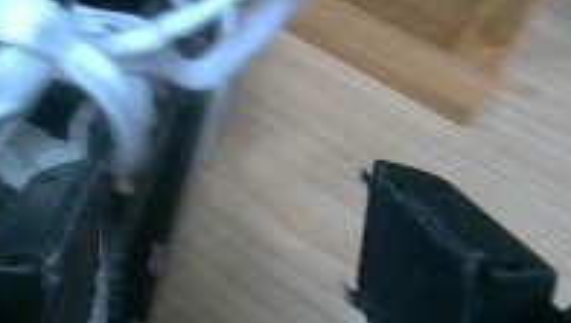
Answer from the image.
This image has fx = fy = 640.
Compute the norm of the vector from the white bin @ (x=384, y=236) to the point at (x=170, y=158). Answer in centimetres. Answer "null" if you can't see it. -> null
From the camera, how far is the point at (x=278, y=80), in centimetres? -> 25.2 cm
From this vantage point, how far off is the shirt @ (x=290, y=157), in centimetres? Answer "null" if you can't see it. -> null
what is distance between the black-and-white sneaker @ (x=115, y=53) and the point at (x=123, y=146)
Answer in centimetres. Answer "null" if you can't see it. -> 2.2 cm
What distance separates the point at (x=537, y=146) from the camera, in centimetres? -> 26.1 cm
